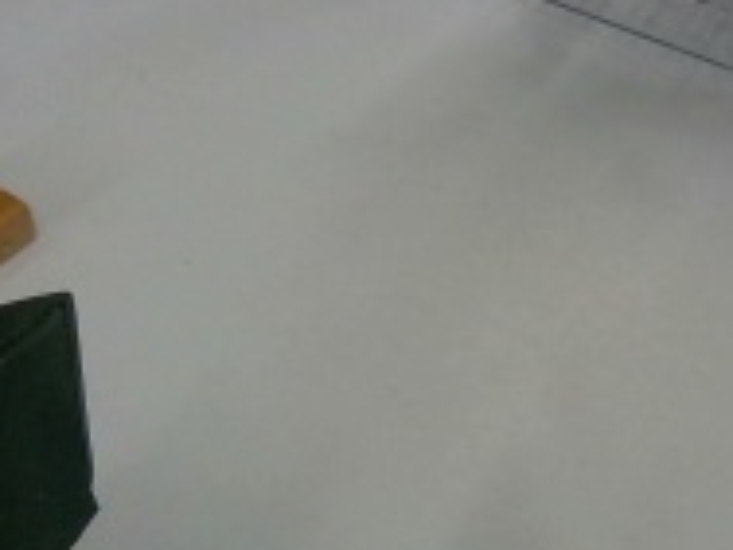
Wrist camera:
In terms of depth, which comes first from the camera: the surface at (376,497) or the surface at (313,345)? surface at (376,497)
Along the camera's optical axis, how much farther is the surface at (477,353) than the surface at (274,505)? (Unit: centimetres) 4.1
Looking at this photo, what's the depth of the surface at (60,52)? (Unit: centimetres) 34.2
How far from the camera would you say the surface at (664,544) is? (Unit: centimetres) 21.5
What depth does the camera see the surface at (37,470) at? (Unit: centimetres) 7.9
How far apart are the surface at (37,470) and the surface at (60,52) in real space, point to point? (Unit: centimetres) 29.8
